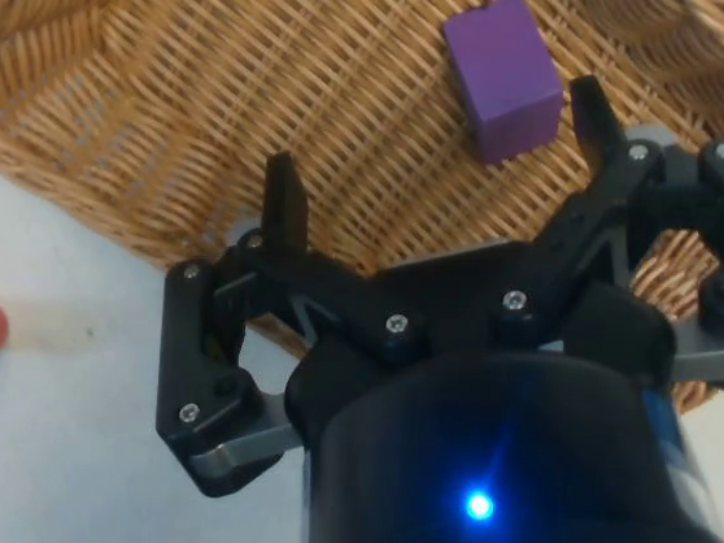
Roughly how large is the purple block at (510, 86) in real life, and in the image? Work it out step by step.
Actual span ≈ 5.3 cm
Endpoints: (486, 6), (530, 148)
Span in the image = √((530 - 486)² + (148 - 6)²) = 149 px
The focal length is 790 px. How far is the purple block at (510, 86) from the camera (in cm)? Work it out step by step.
Depth = focal length × actual span / span in the image = 790 × 5.3 / 149 = 28.1 cm
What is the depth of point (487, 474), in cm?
10.3
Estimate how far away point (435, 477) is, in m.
0.105
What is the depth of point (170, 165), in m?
0.291
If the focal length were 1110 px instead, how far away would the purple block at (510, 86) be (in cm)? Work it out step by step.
Depth = focal length × actual span / span in the image = 1110 × 5.3 / 149 = 39.5 cm
